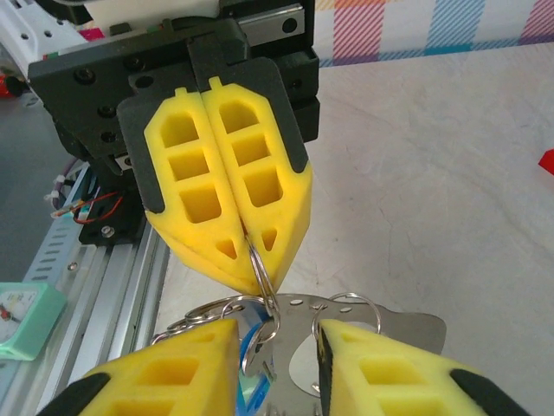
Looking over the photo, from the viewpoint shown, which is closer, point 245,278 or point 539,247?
point 245,278

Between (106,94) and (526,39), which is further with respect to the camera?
(526,39)

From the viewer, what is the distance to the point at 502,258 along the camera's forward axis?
0.315 m

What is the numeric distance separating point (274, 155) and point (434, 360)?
0.065m

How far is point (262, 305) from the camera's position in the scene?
0.107 metres

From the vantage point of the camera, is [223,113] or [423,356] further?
[223,113]

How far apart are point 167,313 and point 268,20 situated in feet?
0.869

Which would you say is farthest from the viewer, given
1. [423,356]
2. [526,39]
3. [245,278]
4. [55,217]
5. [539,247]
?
[526,39]

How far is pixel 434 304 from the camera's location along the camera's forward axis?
0.961ft

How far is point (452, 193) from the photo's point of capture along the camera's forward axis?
375 mm

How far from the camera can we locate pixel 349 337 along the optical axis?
7.9cm

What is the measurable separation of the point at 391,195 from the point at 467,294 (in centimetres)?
13.0

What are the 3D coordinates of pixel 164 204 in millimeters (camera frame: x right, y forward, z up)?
(-31, 97, 1)

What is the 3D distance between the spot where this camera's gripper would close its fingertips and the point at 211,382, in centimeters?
3.4

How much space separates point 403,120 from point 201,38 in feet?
1.378

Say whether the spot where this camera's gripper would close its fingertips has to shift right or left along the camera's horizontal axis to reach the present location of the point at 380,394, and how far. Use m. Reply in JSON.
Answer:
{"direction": "right", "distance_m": 0.017}

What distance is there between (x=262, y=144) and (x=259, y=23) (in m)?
0.057

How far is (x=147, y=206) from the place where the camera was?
3.82 inches

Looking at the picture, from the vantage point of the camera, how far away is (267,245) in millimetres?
100

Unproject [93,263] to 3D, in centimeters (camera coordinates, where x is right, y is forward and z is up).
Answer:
(-19.0, 35.9, -5.7)

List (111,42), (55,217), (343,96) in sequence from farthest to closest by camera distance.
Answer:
(343,96) > (55,217) > (111,42)

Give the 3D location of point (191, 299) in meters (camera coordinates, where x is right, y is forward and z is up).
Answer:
(-0.076, 0.319, -0.085)

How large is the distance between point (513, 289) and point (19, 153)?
653 mm

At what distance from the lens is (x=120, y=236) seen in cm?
36.8

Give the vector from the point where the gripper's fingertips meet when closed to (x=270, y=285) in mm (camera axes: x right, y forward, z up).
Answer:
(-2, 4, 13)

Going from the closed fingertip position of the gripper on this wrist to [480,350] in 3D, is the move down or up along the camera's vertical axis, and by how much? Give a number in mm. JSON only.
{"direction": "down", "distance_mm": 76}

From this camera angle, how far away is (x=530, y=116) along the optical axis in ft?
1.480
